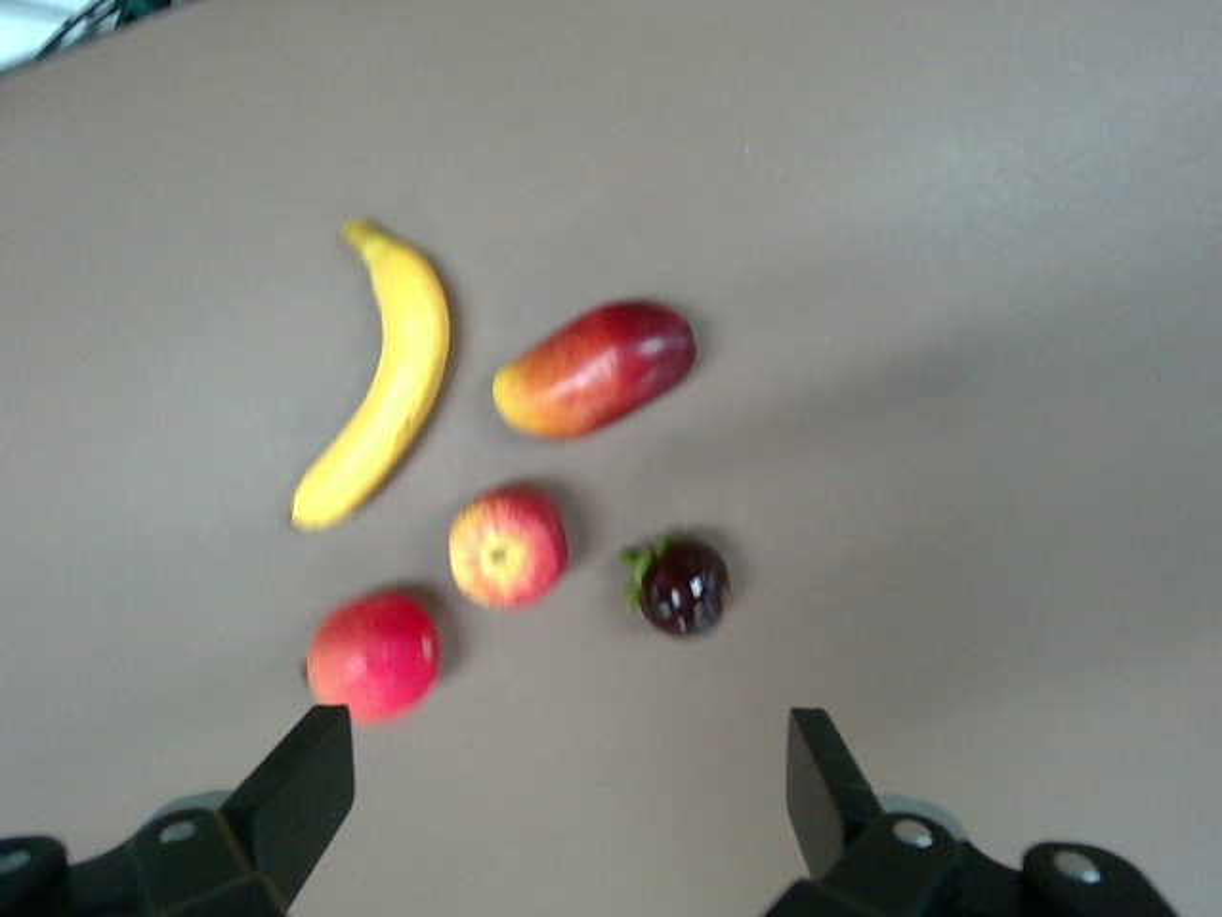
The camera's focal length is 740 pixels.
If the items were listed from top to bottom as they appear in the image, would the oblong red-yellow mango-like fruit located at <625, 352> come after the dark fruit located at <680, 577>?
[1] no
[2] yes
[1] no
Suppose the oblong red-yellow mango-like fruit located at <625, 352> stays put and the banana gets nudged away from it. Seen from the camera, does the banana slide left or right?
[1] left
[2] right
[1] left
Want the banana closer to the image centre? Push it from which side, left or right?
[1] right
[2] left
[2] left
